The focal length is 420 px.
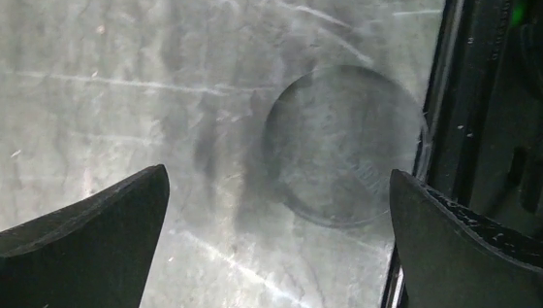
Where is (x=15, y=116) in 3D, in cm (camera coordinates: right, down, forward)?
(-10.4, -1.6, 17.5)

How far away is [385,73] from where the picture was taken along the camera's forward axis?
0.16m

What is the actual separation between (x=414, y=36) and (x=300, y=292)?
0.373 ft

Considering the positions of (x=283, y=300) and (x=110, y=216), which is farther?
(x=283, y=300)

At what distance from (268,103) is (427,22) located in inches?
2.70

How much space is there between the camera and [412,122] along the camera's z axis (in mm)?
161

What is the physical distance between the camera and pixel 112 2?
0.534 feet

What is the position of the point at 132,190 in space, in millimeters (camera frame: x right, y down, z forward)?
(-39, 10, 121)

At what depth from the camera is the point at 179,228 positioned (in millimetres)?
177

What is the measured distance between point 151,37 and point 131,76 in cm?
1.7

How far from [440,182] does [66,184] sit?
153mm

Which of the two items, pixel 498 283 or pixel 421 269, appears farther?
pixel 421 269

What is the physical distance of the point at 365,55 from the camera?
158 mm

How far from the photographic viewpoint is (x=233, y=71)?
16.3cm

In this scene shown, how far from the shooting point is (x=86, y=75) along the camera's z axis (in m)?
0.17

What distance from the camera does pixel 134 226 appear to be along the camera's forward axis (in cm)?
12.3

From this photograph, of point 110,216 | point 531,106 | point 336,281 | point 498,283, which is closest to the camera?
point 498,283

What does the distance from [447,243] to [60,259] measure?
81 mm

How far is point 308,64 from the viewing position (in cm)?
16.1

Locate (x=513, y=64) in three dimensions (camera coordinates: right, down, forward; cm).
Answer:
(8.8, -3.2, 14.6)

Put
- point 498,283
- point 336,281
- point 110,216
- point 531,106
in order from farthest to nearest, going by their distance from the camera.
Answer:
point 336,281 → point 531,106 → point 110,216 → point 498,283

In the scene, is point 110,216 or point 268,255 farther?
point 268,255
